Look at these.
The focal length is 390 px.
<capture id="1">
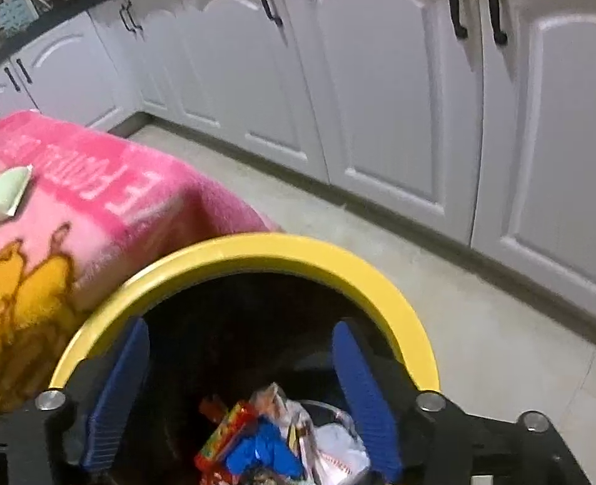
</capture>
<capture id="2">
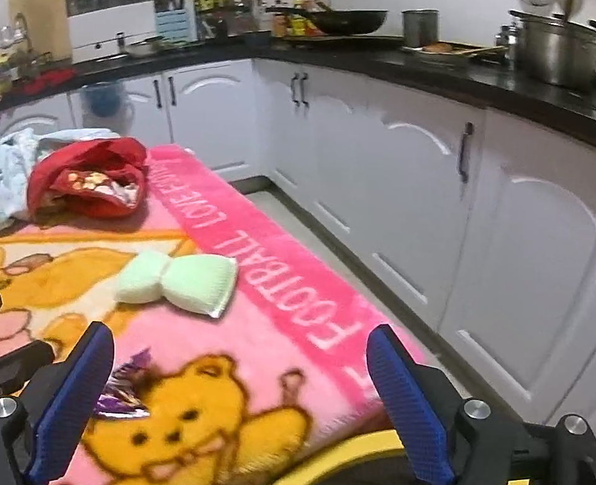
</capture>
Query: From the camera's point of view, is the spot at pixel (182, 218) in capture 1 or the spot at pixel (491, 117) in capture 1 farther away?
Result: the spot at pixel (491, 117) in capture 1
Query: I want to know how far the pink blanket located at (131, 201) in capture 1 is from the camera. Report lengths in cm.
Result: approximately 29.9 centimetres
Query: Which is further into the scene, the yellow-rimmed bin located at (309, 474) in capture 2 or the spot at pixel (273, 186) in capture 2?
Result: the spot at pixel (273, 186) in capture 2
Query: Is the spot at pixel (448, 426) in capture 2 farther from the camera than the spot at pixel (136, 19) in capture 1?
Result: no
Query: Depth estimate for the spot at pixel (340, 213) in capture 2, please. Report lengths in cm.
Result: approximately 131.8 centimetres
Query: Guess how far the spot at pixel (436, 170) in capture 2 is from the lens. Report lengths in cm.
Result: approximately 83.1 centimetres
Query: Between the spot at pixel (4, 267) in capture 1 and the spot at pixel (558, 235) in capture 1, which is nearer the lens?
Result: the spot at pixel (4, 267) in capture 1
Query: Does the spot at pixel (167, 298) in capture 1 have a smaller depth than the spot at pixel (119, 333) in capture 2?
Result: yes
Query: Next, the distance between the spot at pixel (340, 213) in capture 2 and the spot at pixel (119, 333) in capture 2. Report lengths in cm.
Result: approximately 103.4 centimetres
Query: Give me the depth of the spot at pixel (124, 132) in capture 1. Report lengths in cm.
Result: approximately 169.0 centimetres
